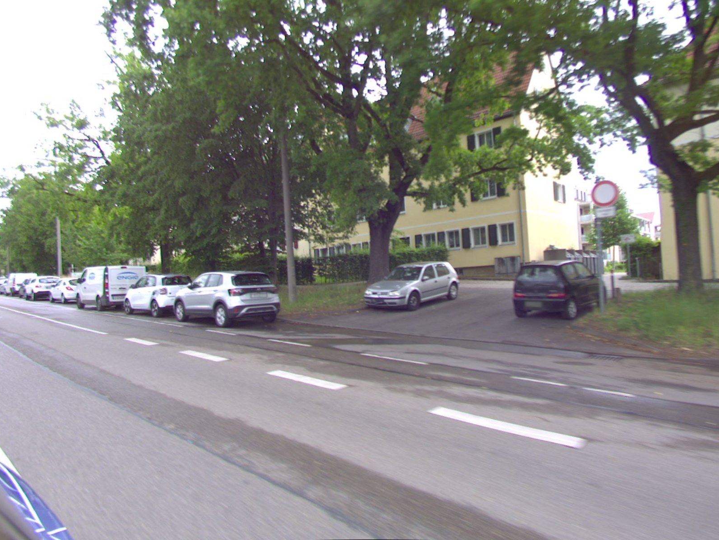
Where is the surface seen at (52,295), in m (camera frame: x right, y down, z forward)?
(-18.48, 1.49, 27.74)

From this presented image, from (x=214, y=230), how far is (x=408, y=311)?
8.54m

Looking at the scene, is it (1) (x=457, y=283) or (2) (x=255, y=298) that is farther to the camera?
(1) (x=457, y=283)

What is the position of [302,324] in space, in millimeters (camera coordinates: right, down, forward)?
(-1696, 1601, 13609)

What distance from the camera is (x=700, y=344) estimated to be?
722 centimetres

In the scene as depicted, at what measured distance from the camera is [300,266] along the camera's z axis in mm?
30391

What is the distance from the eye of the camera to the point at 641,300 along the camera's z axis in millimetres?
12022

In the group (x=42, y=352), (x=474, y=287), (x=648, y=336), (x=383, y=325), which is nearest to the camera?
(x=648, y=336)

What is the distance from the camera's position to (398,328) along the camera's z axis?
468 inches

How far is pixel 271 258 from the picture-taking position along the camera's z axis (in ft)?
68.4

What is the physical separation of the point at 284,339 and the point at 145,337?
3.93 metres

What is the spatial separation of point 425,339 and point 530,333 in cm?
235

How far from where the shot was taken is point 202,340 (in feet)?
36.2

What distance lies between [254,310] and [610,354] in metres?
8.84

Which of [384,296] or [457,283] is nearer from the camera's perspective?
[384,296]

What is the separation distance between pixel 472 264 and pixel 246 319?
62.4ft

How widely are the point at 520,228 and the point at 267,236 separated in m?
15.5

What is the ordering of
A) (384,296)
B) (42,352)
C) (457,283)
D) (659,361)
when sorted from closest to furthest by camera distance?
(659,361), (42,352), (384,296), (457,283)

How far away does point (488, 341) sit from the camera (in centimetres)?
934

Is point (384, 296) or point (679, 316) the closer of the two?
point (679, 316)

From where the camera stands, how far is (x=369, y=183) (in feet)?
50.1

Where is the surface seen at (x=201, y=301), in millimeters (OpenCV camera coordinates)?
(-4663, 913, 13430)

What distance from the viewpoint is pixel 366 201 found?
1525 centimetres
